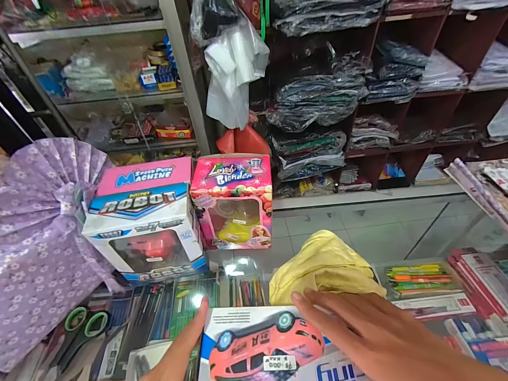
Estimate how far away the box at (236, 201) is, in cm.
37.9
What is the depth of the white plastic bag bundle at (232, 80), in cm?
88.7
